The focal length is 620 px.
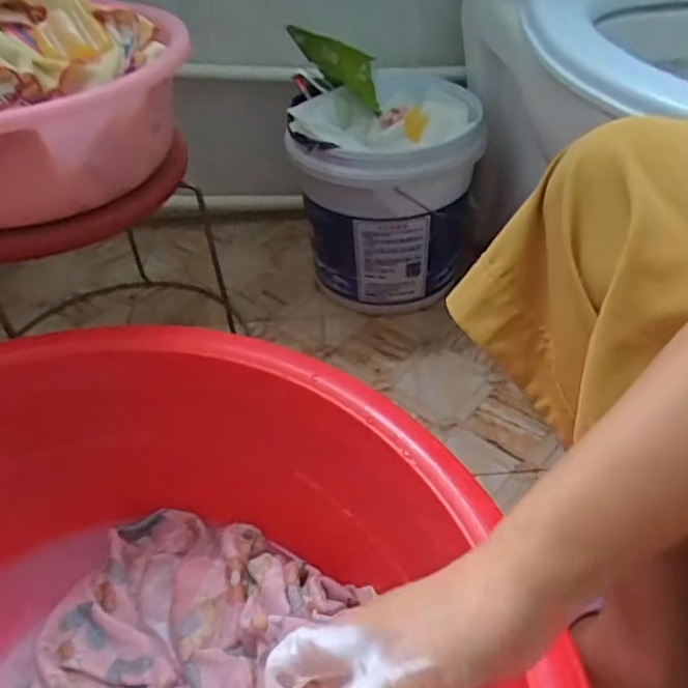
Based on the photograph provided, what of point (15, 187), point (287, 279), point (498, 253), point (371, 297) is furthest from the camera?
point (287, 279)

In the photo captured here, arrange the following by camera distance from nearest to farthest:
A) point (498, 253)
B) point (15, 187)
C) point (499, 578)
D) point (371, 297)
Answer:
point (499, 578)
point (498, 253)
point (15, 187)
point (371, 297)

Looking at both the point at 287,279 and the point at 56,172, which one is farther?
the point at 287,279

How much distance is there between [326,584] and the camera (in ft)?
1.843

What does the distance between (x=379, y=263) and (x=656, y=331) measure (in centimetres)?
52.3

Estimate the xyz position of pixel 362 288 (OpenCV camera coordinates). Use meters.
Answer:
(0.026, -0.079, 0.872)

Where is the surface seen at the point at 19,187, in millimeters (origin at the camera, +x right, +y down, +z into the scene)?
(-263, -127, 498)

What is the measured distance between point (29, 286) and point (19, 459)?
48.9 centimetres

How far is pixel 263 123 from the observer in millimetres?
949

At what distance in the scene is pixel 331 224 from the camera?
0.831 meters

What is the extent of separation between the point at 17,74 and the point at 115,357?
238mm

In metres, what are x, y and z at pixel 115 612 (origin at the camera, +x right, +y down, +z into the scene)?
(-0.209, 0.246, 0.563)

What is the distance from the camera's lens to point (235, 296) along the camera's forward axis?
945mm

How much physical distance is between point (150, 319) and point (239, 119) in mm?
337

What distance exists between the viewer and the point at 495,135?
1.011m

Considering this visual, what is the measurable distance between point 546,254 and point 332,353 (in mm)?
482

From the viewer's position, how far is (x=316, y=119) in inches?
29.25

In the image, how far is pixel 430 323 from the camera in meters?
0.869

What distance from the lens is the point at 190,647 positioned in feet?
1.753

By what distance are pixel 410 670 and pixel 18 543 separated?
1.695 feet

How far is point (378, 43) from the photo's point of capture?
1052mm

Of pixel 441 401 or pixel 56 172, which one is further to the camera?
pixel 441 401
